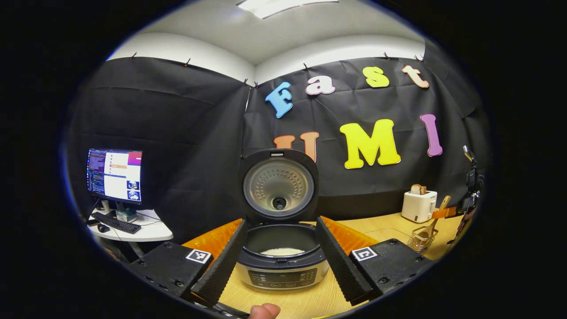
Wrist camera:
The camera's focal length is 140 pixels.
<question>State how much farther from the camera the spot at pixel (346,124) is than the silver rice cooker at (280,261). Use cm. A rough figure will do.</question>
<answer>57 cm</answer>
<question>Assess if the spot at pixel (351,76) is at a larger distance from the camera than the spot at pixel (289,61).</question>
<answer>No</answer>
<question>Need depth of the spot at pixel (361,173) from the camera. Use cm. A rough figure will do.</question>
<answer>69 cm</answer>
<question>When you look at this photo, can you tell me which of the two, the spot at pixel (373,170) or the spot at pixel (208,110), is positioned farther away from the camera that took it?</question>
<answer>The spot at pixel (208,110)</answer>
<question>The silver rice cooker at (280,261) and the spot at pixel (289,61): distance in cm? A rough figure will do.</question>
<answer>212 cm</answer>
<question>Range to the spot at pixel (388,117) in cm? A rough figure will do.</question>
<answer>61 cm</answer>
<question>So how far is the spot at pixel (346,124) from the spot at pixel (208,110) in cm? A rough figure will do.</question>
<answer>94 cm</answer>
